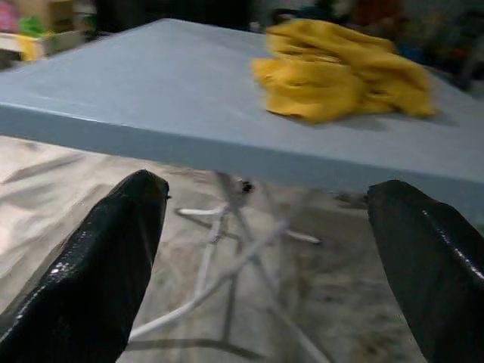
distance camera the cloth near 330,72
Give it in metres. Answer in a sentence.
The camera is separated from the cloth near 330,72 by 0.418 metres.

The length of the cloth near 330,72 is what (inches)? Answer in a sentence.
The estimated length of the cloth near 330,72 is 9.6 inches.

